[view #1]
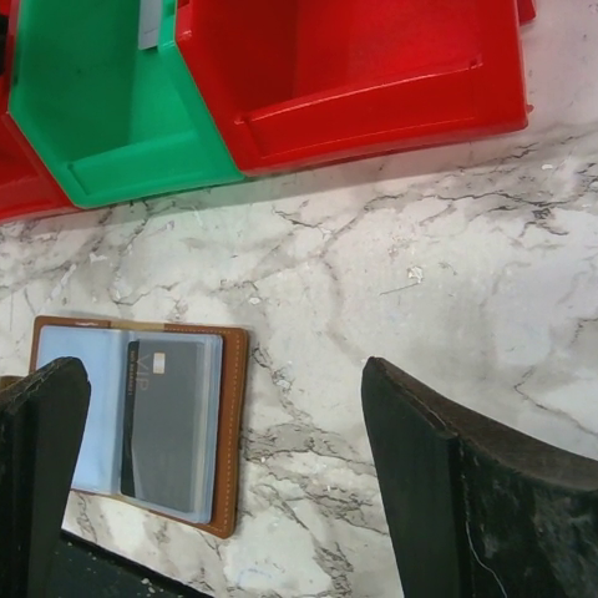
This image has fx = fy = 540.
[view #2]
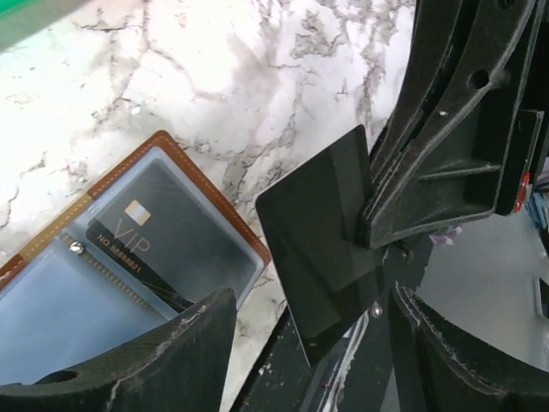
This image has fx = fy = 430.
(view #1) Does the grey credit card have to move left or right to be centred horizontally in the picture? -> right
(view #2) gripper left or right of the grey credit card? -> right
